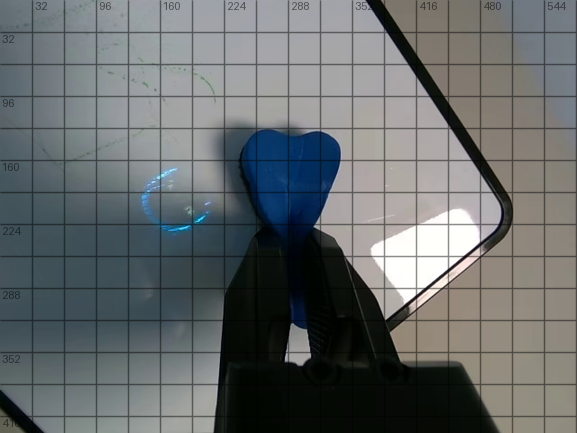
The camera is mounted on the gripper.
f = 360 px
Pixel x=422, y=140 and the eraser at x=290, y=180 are 0.093 meters apart.
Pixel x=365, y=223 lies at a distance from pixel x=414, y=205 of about 0.030 meters.
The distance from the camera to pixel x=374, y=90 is 0.176 meters.
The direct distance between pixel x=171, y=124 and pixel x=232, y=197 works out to 0.041 meters.
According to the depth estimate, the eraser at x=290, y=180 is 0.131 meters from the camera.
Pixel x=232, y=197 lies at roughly 0.163 meters from the camera.
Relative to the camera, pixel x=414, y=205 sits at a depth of 0.188 meters.
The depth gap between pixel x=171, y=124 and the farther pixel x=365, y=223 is 0.027 meters.
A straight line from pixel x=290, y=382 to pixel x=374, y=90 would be 0.152 meters long.
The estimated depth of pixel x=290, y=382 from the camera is 0.064 meters.
